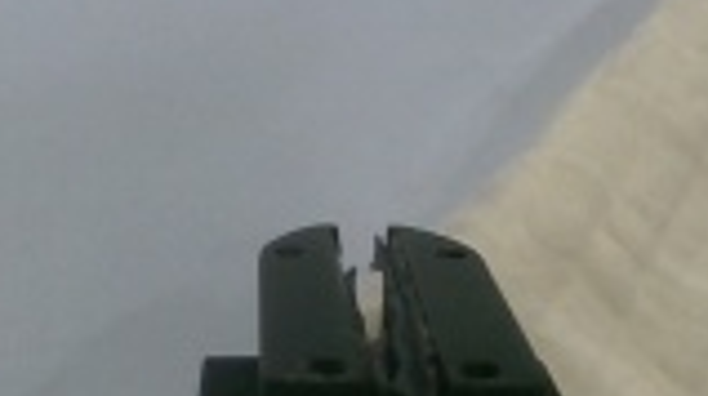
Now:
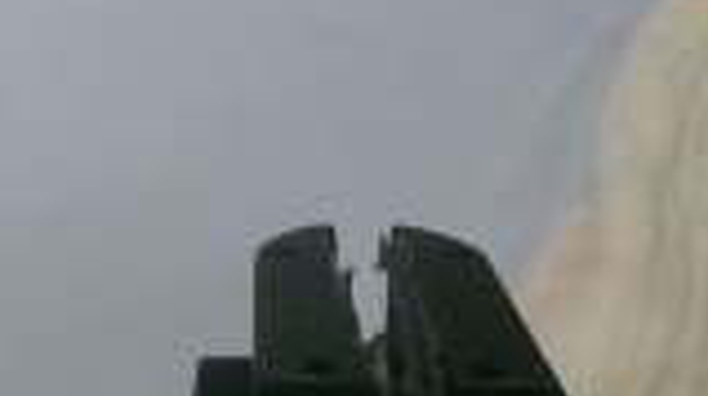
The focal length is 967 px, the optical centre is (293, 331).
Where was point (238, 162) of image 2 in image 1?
out of view
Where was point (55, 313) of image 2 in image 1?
out of view
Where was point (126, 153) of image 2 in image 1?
out of view
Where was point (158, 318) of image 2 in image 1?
out of view
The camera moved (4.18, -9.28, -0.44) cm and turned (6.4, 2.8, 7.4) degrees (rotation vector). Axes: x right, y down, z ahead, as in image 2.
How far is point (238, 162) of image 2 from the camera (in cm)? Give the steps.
In image 1: out of view, so can't triangulate
Estimated depth ≈ 22.6 cm
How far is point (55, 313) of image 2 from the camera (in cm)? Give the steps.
In image 1: out of view, so can't triangulate
Estimated depth ≈ 19.8 cm
